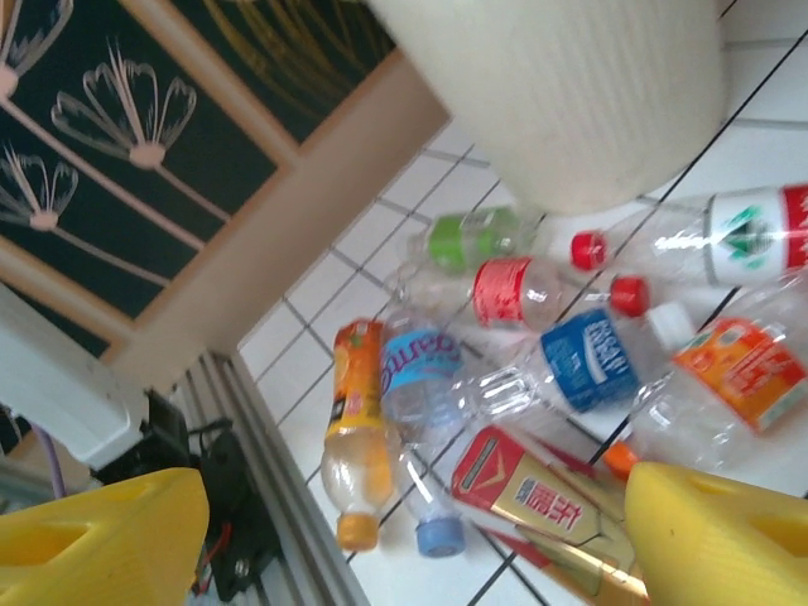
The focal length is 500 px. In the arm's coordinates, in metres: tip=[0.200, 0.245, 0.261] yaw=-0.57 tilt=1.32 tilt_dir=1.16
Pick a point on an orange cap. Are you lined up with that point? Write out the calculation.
Orange cap: pixel (357, 529)
Where the gripper would land if lowered straight down: below the picture
Error right in the picture ~ -0.183 m
Error up in the picture ~ 0.109 m
Picture right, in the arm's axes = (cos(yaw), sin(yaw)) = (cos(-0.57), sin(-0.57)) = (0.842, -0.540)
Picture up, in the arm's axes = (-sin(yaw), cos(yaw)) = (0.540, 0.842)
Move = error right * picture right + error up * picture up = -0.183 * (0.842, -0.540) + 0.109 * (0.540, 0.842) = (-0.095, 0.191) m
New position = tip + move = (0.200, 0.245) + (-0.095, 0.191) = (0.105, 0.436) m
Distance to move = sqrt((-0.095)**2 + 0.191**2) = 0.213 m
Lined up (within 0.02 m)? 0.213 >= 0.02, so no
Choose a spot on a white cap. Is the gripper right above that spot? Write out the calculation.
White cap: pixel (669, 318)
Where the gripper would land if lowered straight down: below the picture
Error right in the picture ~ 0.066 m
Error up in the picture ~ 0.177 m
Picture right, in the arm's axes = (cos(yaw), sin(yaw)) = (cos(-0.57), sin(-0.57)) = (0.842, -0.540)
Picture up, in the arm's axes = (-sin(yaw), cos(yaw)) = (0.540, 0.842)
Move = error right * picture right + error up * picture up = 0.066 * (0.842, -0.540) + 0.177 * (0.540, 0.842) = (0.151, 0.113) m
New position = tip + move = (0.200, 0.245) + (0.151, 0.113) = (0.351, 0.358) m
Distance to move = sqrt(0.151**2 + 0.113**2) = 0.189 m
Lined up (within 0.02 m)? 0.189 >= 0.02, so no
